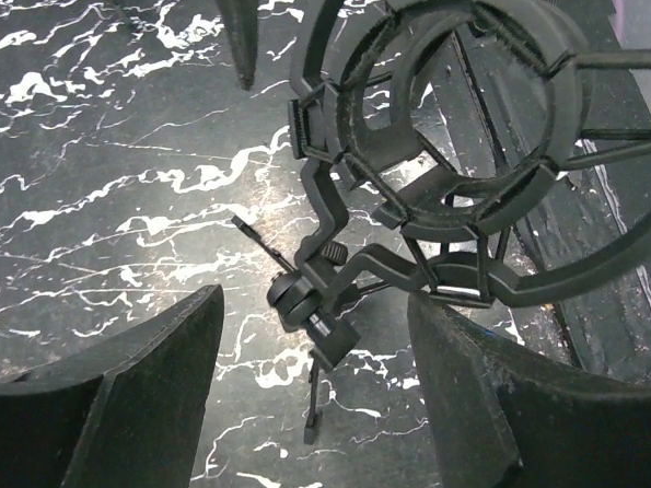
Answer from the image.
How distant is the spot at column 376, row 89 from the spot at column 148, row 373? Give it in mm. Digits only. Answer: 329
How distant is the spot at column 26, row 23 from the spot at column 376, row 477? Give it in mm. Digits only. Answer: 509
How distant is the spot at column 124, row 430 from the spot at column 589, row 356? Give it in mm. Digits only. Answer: 344
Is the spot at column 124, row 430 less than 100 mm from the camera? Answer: yes
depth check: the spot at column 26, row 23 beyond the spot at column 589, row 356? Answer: yes
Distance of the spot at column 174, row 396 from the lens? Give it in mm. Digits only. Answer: 99
